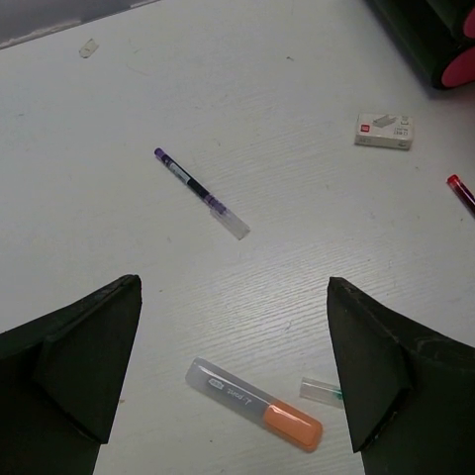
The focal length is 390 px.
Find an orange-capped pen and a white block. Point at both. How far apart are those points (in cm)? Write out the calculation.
Orange-capped pen: at (253, 404), depth ≈ 32.0 cm
White block: at (383, 131), depth ≈ 38.8 cm
Difference across the image ≈ 27.8 cm
Depth difference = 38.8 - 32.0 = 6.8 cm
Distance = √(difference across the image² + depth difference²) = √(27.8² + 6.8²) = 28.6 cm
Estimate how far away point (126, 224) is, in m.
0.40
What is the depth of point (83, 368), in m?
0.10
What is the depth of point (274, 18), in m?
0.49
